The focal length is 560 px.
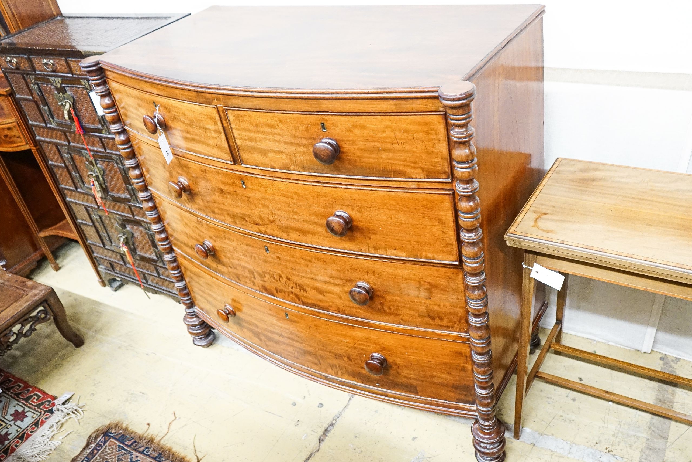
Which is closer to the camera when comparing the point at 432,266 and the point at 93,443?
the point at 432,266

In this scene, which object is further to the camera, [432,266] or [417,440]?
[417,440]

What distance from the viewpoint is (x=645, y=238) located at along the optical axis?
135 cm

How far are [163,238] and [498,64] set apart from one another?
4.83ft

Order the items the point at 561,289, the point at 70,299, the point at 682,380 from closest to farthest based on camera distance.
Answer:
the point at 682,380, the point at 561,289, the point at 70,299

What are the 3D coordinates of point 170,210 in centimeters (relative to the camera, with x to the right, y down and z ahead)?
(-66, -8, 209)

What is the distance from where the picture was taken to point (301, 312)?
183 cm

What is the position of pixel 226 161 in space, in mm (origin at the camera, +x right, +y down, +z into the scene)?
(-347, -202, 1632)

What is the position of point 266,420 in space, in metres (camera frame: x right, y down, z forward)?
(-0.30, 0.71, 2.09)

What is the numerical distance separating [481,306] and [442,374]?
331 mm

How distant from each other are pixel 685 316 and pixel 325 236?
4.24ft

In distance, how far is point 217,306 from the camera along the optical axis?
2.24 metres

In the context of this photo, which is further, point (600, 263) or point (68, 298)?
point (68, 298)

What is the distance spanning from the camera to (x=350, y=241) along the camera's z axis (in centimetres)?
153

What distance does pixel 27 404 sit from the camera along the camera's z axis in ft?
7.81

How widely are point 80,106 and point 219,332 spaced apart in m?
1.10

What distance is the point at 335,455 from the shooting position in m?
1.92

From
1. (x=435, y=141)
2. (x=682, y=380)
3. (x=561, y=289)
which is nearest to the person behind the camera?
(x=435, y=141)

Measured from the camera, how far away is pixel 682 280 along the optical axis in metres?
1.25

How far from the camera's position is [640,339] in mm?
2030

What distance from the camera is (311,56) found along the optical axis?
153 centimetres

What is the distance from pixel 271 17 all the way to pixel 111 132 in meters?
0.76

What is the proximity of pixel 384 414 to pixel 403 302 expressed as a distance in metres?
0.65
